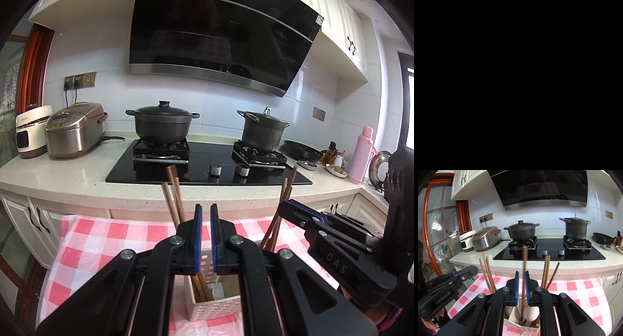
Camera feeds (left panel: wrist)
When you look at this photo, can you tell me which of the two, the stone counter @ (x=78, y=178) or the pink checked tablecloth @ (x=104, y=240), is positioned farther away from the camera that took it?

The stone counter.

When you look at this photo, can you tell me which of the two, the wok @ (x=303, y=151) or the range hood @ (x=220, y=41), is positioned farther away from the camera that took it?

The wok.

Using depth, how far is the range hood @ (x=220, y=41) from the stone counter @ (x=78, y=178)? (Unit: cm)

80.4 cm.

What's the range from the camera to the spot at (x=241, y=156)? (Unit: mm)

736 mm.

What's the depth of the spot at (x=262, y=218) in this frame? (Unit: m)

0.506 m.

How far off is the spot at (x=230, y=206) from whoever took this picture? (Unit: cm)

43.6 cm.

